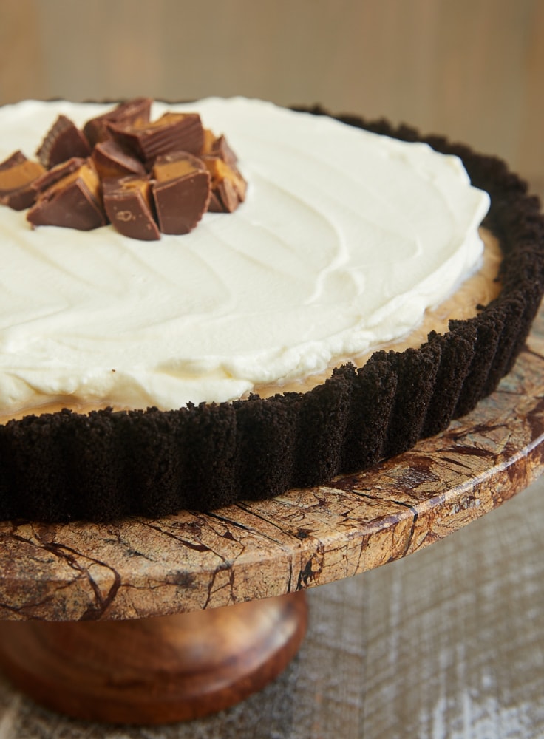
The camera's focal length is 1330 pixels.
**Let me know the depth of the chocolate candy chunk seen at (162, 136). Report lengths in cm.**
34.6

